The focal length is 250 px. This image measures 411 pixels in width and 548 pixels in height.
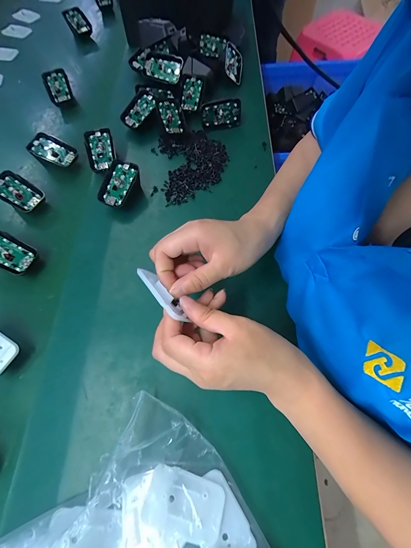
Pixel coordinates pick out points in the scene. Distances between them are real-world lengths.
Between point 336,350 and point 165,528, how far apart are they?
21.4 centimetres

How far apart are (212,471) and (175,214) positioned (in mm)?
322

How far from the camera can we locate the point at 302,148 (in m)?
0.335

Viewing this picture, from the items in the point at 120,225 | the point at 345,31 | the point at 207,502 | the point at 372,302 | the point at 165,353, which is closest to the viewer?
the point at 372,302

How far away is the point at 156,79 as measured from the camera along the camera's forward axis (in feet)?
1.470

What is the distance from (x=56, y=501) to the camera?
0.774 ft

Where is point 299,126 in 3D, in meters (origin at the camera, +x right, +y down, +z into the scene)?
(0.272, -0.424, 0.735)

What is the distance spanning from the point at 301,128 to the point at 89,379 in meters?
0.813

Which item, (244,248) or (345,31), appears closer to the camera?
(244,248)

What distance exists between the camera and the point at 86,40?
0.574 meters

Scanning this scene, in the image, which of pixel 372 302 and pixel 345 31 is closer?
pixel 372 302

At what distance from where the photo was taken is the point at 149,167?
416 mm

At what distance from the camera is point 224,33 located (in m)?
0.509

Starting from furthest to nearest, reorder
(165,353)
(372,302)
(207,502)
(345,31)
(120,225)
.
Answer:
(345,31) > (120,225) > (207,502) > (165,353) > (372,302)

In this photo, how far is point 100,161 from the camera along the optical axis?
0.397 m

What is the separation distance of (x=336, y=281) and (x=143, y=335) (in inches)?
8.72

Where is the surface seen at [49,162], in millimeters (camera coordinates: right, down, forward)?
(-253, -181, 413)

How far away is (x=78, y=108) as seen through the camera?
51.9cm

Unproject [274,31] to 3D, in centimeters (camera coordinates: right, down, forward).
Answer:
(25.3, -88.2, 92.8)

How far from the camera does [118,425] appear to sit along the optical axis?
0.269m

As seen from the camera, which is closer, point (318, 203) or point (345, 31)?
point (318, 203)

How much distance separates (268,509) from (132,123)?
552 mm

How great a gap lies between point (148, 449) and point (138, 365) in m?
0.083
